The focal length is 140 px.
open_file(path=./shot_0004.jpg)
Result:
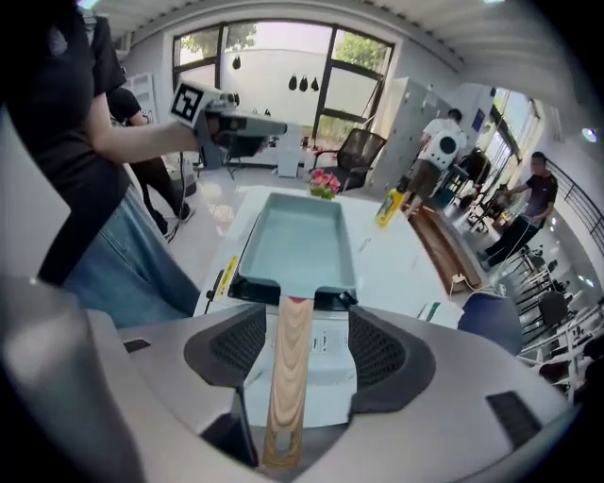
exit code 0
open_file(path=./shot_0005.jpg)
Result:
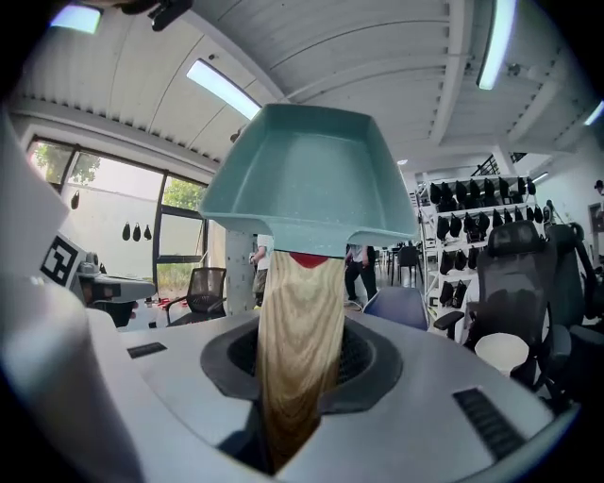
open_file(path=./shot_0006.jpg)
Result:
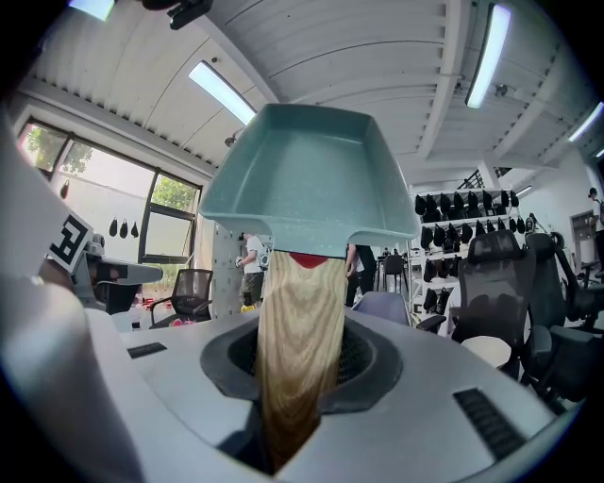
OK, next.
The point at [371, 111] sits 54.8 inches from the camera.
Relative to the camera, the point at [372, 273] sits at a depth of 71.5 inches.
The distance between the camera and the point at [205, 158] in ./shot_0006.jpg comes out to 82.8 inches.
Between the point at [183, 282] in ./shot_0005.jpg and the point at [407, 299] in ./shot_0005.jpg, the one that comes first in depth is the point at [407, 299] in ./shot_0005.jpg.
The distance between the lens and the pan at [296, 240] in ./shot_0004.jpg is 10.3 inches.
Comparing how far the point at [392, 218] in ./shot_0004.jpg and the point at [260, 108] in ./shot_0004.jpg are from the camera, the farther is the point at [260, 108] in ./shot_0004.jpg.
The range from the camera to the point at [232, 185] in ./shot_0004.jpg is 76.5 inches.
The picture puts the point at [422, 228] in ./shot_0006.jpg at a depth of 58.8 inches.
